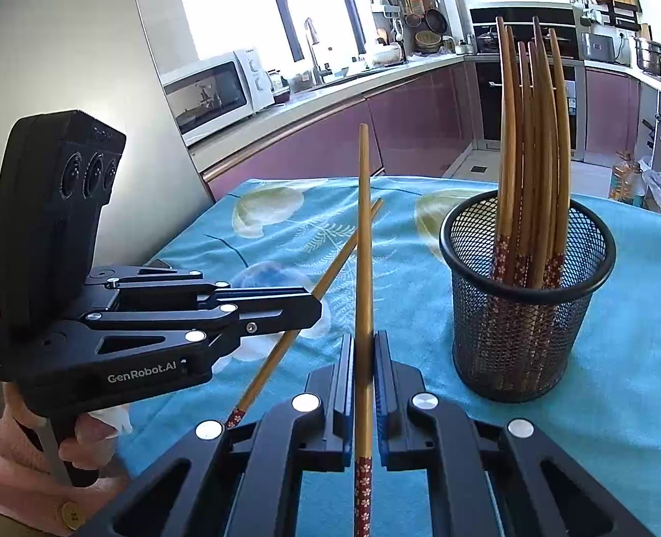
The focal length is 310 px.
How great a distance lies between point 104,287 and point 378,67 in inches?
83.17

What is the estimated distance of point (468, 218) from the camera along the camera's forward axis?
160 mm

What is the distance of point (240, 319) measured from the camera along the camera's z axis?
13.0 cm

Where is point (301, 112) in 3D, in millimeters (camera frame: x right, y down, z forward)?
(-96, -465, 847)

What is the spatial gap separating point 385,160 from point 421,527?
1.295 m

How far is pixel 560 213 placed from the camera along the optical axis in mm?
129

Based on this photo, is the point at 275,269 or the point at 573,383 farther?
the point at 275,269

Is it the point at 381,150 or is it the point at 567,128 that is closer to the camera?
the point at 567,128

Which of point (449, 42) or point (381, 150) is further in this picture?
point (449, 42)

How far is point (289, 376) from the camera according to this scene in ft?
0.725

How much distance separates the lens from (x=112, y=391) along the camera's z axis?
7.7 centimetres

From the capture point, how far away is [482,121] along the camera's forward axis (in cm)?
198.2

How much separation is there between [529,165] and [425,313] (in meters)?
0.134

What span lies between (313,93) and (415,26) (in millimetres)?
1837

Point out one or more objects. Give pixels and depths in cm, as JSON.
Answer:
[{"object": "microwave", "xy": [211, 91], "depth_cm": 80.9}, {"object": "cup", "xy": [527, 292], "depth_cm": 9.8}]

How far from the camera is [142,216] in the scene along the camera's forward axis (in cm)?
49.2

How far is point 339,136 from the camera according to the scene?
999 millimetres

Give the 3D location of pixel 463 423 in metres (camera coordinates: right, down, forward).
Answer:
(0.033, 0.040, 0.067)
